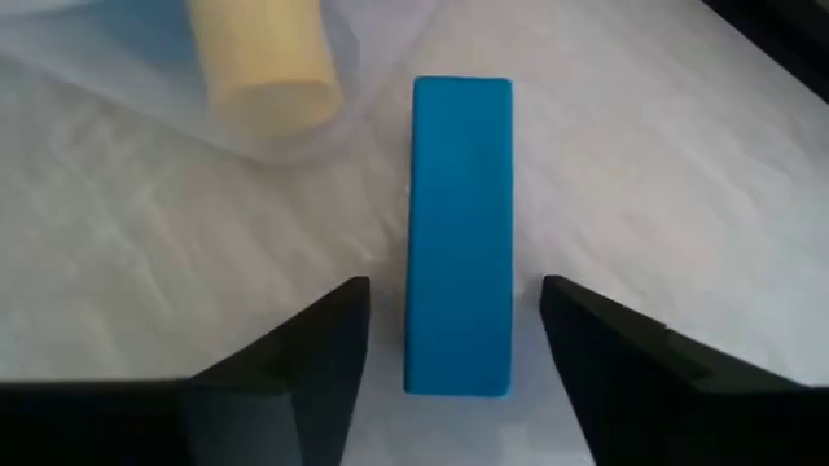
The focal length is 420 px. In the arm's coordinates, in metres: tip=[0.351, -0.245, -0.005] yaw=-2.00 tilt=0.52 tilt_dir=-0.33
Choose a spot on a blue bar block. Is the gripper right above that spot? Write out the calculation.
Blue bar block: pixel (460, 233)
Spot straight below the gripper: (454, 305)
Error right in the picture ~ 0.001 m
Error up in the picture ~ 0.016 m
Picture right, in the arm's axes = (cos(yaw), sin(yaw)) = (cos(-2.00), sin(-2.00)) = (-0.416, -0.909)
Picture up, in the arm's axes = (-sin(yaw), cos(yaw)) = (0.909, -0.416)
Move = error right * picture right + error up * picture up = 0.001 * (-0.416, -0.909) + 0.016 * (0.909, -0.416) = (0.014, -0.008) m
Target = tip + move = (0.351, -0.245) + (0.014, -0.008) = (0.365, -0.253) m
Length of the move = sqrt(0.014**2 + (-0.008)**2) = 0.016 m
Lined up (within 0.02 m)? 0.016 < 0.02, so yes
